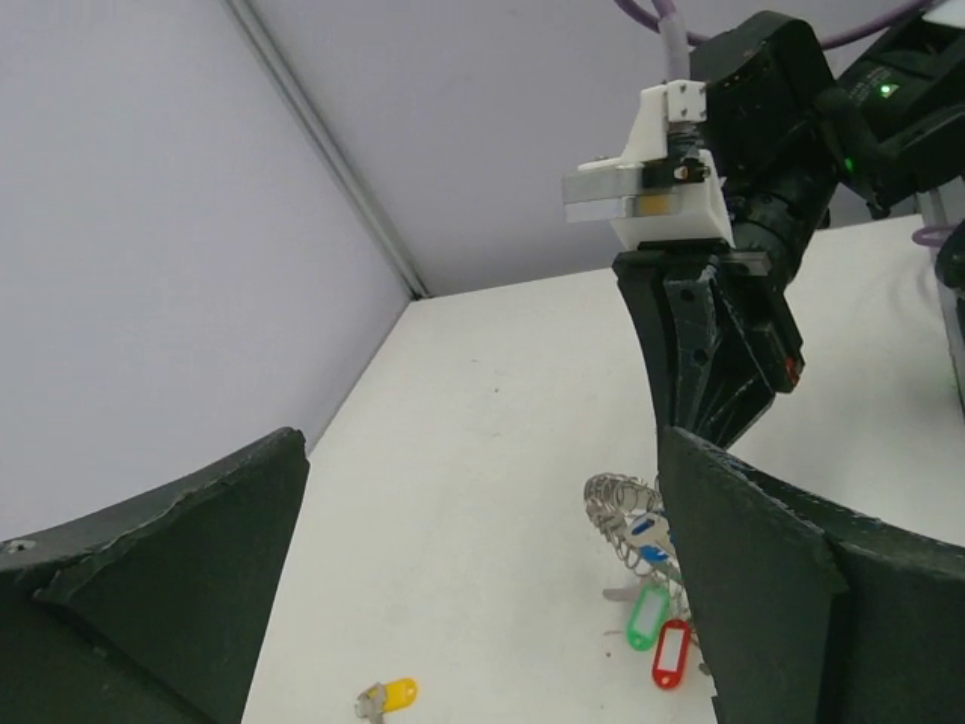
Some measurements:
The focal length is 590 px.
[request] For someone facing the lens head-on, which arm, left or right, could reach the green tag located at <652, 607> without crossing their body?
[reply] Left.
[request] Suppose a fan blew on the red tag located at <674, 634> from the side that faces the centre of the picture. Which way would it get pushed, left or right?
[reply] Right.
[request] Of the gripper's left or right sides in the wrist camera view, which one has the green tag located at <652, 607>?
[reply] Right.
